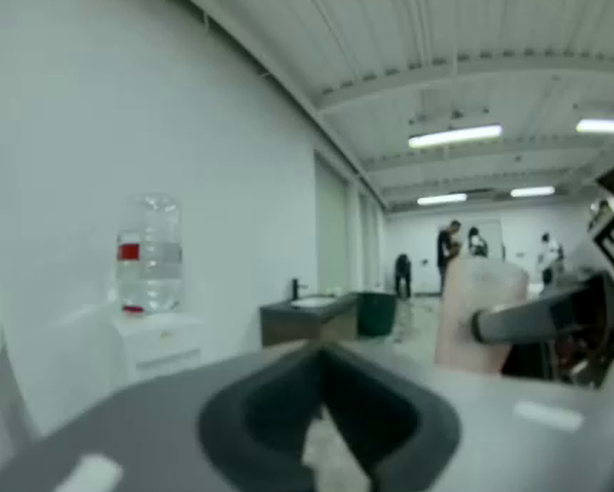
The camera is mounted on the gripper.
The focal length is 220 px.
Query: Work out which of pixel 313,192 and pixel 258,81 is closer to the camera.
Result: pixel 258,81
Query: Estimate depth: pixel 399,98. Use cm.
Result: roughly 198cm
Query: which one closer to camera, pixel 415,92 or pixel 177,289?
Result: pixel 177,289
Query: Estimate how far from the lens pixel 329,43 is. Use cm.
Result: roughly 139cm
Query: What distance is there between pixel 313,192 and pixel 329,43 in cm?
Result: roughly 143cm
